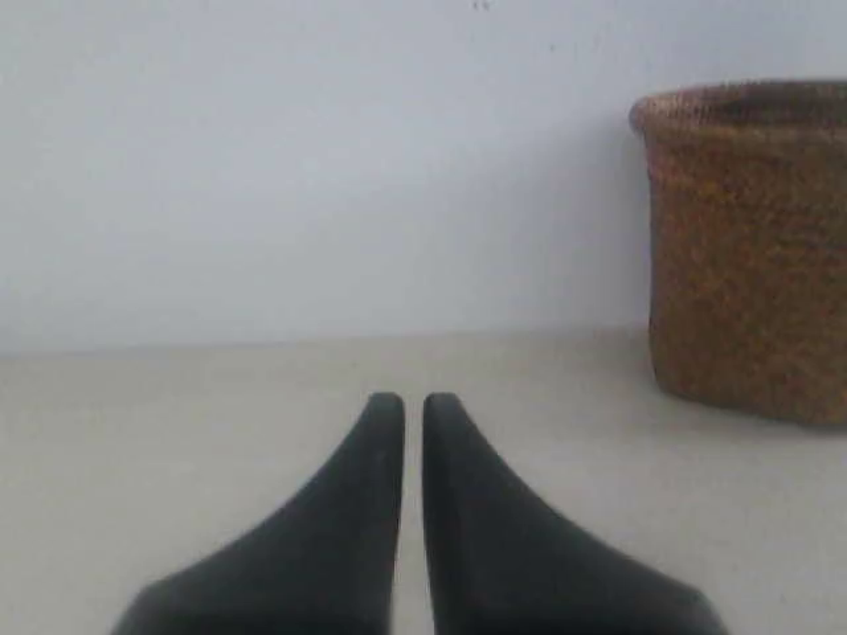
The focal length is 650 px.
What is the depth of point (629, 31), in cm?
55.1
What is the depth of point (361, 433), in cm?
9.5
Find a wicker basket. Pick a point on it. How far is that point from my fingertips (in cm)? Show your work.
Where the fingertips would meet: pixel (429, 461), depth ≈ 12.0 cm
Wicker basket: pixel (745, 158), depth ≈ 42.3 cm
Ahead = object depth − fingertip depth = 42.3 − 12.0 = 30.3 cm
Right of the fingertips ≈ 20.7 cm
Down from the fingertips ≈ -11.6 cm
Straight-line distance = √(ahead² + right² + down²) = √(30.3² + 20.7² + (-11.6)²) = 38.5 cm
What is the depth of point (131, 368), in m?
0.675
